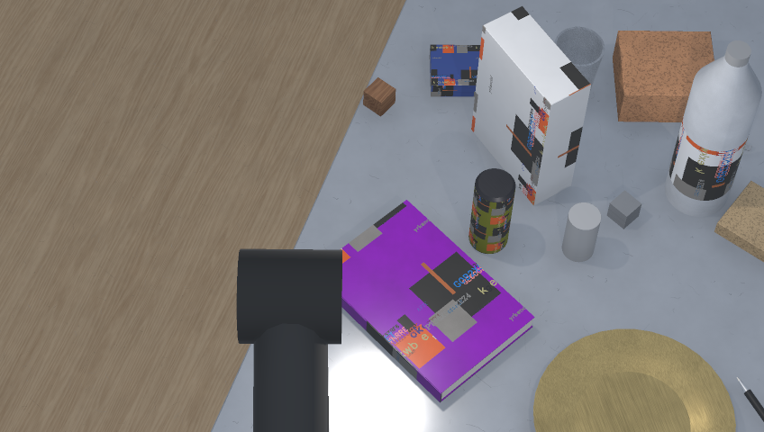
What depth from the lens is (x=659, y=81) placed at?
2.489 m

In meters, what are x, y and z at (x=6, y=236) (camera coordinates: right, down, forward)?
(-0.732, 0.040, 3.482)

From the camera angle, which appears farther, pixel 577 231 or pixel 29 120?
pixel 29 120

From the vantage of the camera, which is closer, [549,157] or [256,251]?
[256,251]

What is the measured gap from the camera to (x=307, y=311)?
145.3 cm

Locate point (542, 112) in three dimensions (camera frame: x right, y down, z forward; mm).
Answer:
(206, -133, 2283)

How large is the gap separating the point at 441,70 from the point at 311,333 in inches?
44.35

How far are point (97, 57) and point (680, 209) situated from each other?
1.662 meters

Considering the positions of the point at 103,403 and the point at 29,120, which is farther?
the point at 29,120

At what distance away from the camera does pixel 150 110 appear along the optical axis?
3.656 metres

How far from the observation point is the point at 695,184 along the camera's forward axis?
93.90 inches

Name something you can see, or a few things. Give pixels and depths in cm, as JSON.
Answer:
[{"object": "block", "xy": [623, 209], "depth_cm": 241.0}, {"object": "box", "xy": [453, 70], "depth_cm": 253.7}]

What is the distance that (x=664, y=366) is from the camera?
2.304 meters

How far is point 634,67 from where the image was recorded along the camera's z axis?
2501mm

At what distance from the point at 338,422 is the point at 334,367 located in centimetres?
7.9

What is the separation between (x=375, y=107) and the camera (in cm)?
251.7

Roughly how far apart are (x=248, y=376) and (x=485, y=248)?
36.3cm

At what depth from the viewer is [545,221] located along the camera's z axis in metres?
2.433
